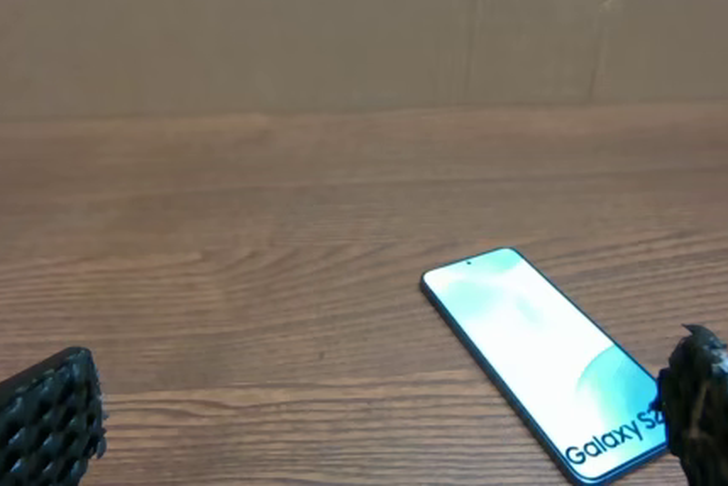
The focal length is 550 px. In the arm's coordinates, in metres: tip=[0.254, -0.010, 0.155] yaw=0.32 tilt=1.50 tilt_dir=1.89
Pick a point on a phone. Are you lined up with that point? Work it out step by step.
Phone: at (546, 359)
Where the gripper would land if lowered straight down: below the picture
Error right in the picture ~ 0.100 m
Error up in the picture ~ 0.147 m
Picture right, in the arm's axes = (cos(yaw), sin(yaw)) = (cos(0.32), sin(0.32)) = (0.949, 0.315)
Picture up, in the arm's axes = (-sin(yaw), cos(yaw)) = (-0.315, 0.949)
Move = error right * picture right + error up * picture up = 0.100 * (0.949, 0.315) + 0.147 * (-0.315, 0.949) = (0.049, 0.171) m
Goal = tip + move = (0.254, -0.010) + (0.049, 0.171) = (0.303, 0.161) m
Length of the move = sqrt(0.049**2 + 0.171**2) = 0.178 m
Lined up (within 0.02 m)? 0.178 >= 0.02, so no
